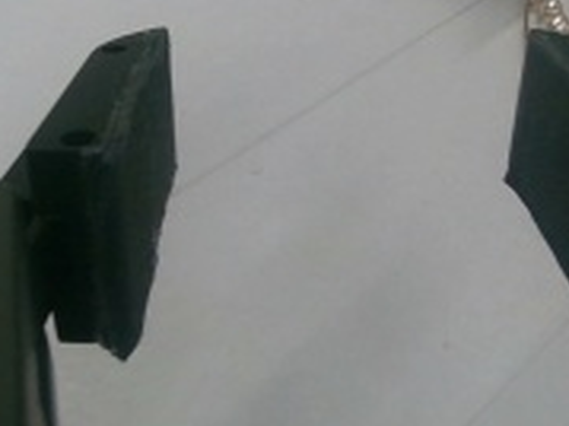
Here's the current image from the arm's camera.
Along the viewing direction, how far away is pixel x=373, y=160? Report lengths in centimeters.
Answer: 19.8 centimeters.
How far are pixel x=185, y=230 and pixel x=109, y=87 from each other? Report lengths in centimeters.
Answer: 9.3 centimeters.
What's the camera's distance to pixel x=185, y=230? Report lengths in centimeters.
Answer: 18.4 centimeters.
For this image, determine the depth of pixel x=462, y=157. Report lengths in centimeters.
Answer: 19.9 centimeters.
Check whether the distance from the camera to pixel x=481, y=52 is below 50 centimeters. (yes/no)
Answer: Yes.
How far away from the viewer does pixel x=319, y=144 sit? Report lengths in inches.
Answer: 7.9 inches.
